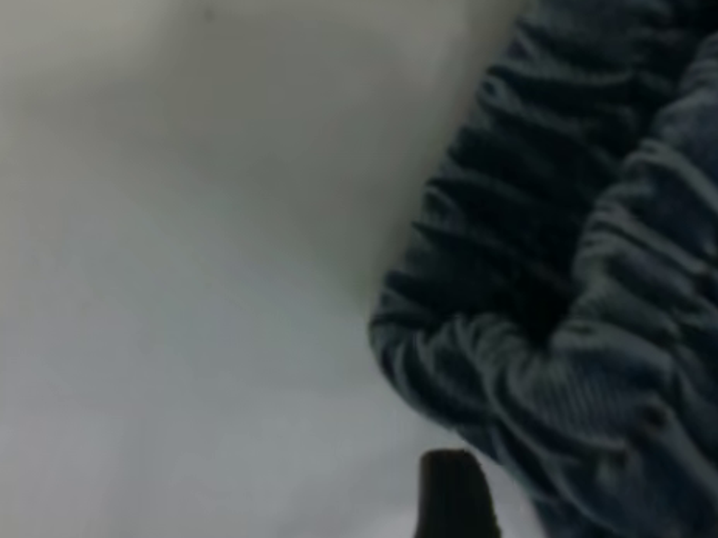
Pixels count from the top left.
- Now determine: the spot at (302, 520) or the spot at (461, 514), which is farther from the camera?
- The spot at (302, 520).
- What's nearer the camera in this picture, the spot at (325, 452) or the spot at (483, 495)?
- The spot at (483, 495).
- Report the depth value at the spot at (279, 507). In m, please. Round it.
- 0.15 m.
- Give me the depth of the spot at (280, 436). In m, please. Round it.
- 0.14 m.
